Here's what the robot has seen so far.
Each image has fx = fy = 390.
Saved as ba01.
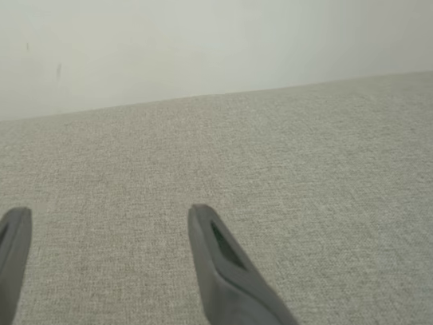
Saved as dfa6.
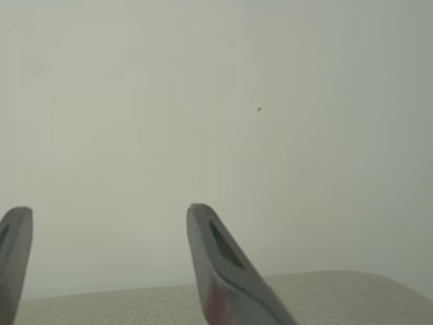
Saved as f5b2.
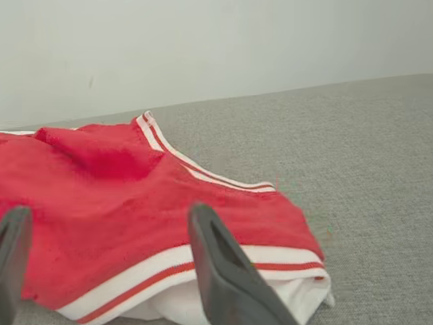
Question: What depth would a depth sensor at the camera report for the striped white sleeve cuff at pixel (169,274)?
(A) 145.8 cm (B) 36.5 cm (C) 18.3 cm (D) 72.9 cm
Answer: (C)

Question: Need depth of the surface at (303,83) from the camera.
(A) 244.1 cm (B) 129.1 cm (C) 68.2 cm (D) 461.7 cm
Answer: (C)

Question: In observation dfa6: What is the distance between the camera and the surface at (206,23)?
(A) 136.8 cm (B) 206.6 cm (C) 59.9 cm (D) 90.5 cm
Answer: (C)

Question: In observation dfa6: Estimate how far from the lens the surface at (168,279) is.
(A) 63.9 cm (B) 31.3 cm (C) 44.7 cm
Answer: (A)

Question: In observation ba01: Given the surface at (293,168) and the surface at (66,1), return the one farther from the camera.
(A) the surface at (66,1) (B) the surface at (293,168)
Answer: (A)

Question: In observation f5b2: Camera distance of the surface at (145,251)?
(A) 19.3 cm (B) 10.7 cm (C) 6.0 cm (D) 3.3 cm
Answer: (A)

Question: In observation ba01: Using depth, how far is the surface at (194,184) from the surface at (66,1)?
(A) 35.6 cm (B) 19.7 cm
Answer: (A)

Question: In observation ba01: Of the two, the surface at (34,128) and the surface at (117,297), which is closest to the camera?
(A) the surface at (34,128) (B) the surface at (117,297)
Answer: (B)

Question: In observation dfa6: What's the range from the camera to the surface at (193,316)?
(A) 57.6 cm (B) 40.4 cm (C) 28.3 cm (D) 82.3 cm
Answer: (B)

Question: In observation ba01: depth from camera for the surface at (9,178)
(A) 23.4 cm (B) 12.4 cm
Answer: (A)

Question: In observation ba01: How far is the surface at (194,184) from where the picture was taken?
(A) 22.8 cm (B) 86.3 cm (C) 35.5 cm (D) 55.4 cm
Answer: (A)

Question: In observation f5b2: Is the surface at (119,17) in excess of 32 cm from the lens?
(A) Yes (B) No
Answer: (A)

